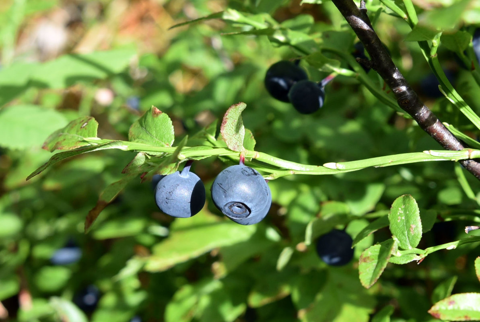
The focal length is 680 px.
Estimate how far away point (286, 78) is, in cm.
12.7
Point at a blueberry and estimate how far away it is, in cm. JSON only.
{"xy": [242, 194], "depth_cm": 9.4}
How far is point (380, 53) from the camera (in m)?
0.103
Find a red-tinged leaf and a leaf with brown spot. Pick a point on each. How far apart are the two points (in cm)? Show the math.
Red-tinged leaf: at (77, 152), depth ≈ 9.5 cm
Leaf with brown spot: at (106, 199), depth ≈ 9.2 cm
Gap across the image ≈ 0.8 cm
Depth gap = 9.5 - 9.2 = 0.3 cm
Total distance = sqrt(gap across the image^2 + depth gap^2) = sqrt(0.8^2 + 0.3^2) = 0.9 cm
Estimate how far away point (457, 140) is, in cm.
10.8
